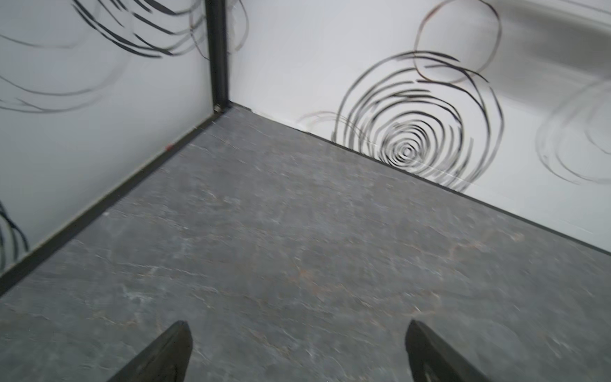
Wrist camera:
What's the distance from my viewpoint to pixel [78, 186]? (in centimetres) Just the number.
31.2
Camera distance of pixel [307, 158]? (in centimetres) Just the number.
45.0
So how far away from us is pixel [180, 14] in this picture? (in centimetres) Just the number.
38.9
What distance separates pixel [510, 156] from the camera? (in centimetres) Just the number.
46.0
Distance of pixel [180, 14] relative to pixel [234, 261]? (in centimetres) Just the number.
38.7
